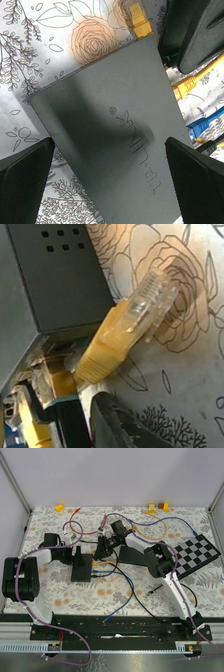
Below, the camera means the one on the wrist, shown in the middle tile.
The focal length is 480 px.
the spot at (215, 294) camera depth: 4.0 inches.
the yellow plug seen at (40, 439) camera depth: 6.4 inches.
the spot at (75, 380) camera depth: 5.8 inches.
